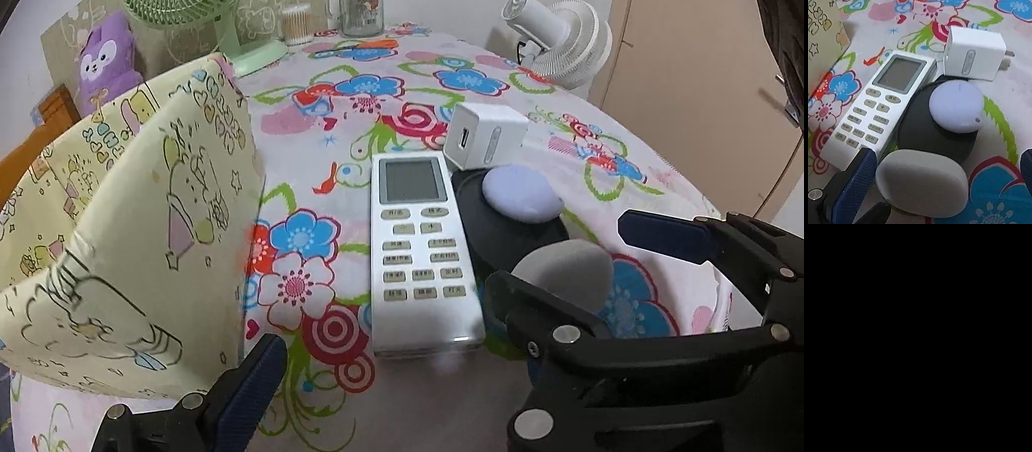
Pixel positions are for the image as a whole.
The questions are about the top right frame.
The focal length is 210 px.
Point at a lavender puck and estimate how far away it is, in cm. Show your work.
Position in the image: (956, 105)
Endpoints: (928, 102), (982, 109)
Span in pixels = sqrt((982 - 928)**2 + (109 - 102)**2) = 54 px
Physical span ~ 3.7 cm
Depth = focal length * physical span / span in pixels = 210 * 3.7 / 54 = 14.4 cm
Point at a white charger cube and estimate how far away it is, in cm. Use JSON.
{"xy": [973, 57], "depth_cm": 16.5}
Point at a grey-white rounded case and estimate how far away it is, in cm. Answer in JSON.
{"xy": [922, 184], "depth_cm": 10.1}
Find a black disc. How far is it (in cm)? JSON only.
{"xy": [922, 130], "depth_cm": 13.9}
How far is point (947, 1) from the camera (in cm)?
28.8
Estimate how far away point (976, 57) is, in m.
0.166
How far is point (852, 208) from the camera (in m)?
0.078
